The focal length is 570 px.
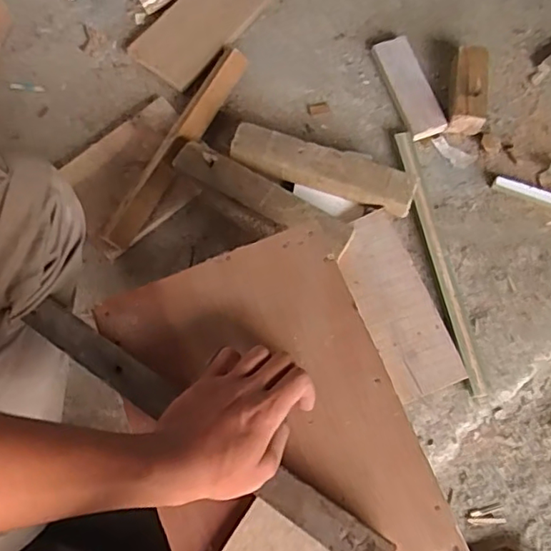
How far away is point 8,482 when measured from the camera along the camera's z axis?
28.5cm

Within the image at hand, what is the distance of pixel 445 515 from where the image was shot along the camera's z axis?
47.0 cm

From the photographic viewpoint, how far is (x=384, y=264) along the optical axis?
721 mm

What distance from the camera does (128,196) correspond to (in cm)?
74.7

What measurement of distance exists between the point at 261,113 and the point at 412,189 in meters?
0.24

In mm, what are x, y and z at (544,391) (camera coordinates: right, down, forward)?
(340, 148, 724)

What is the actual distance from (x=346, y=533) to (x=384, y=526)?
0.04 m

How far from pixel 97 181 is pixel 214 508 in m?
0.47

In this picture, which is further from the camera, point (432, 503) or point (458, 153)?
point (458, 153)

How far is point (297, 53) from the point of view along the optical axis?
0.83m

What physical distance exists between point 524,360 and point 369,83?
43.6 centimetres

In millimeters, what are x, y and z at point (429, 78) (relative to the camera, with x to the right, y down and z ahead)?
(223, -287, 833)

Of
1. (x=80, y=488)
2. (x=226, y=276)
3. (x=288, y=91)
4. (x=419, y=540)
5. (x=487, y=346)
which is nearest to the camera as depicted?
(x=80, y=488)

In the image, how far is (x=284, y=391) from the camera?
44.0cm

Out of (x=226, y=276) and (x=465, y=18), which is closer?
(x=226, y=276)

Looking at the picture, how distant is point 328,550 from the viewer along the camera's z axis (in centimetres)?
44.9

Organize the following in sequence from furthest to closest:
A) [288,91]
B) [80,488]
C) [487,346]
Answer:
[288,91], [487,346], [80,488]

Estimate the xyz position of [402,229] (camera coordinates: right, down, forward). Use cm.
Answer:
(17.0, -6.2, 76.5)

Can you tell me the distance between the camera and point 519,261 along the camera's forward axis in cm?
75.6

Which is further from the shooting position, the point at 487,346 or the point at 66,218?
the point at 487,346

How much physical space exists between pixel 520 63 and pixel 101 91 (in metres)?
0.61

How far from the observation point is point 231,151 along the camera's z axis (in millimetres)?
740

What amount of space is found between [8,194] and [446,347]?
50.5 centimetres
